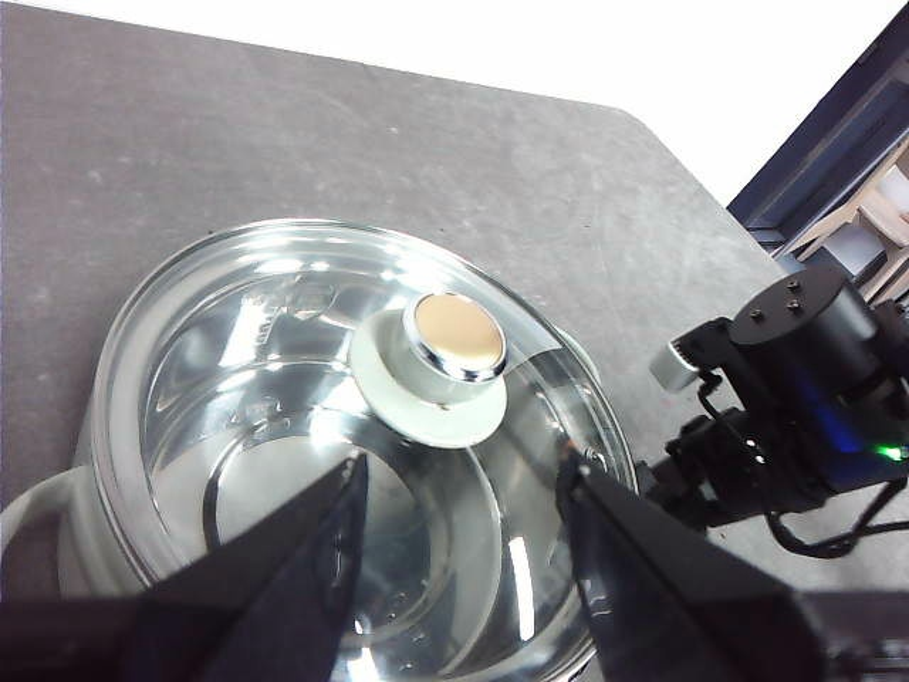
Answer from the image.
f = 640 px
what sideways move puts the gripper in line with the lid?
9.3 cm to the left
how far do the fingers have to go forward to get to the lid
20.1 cm
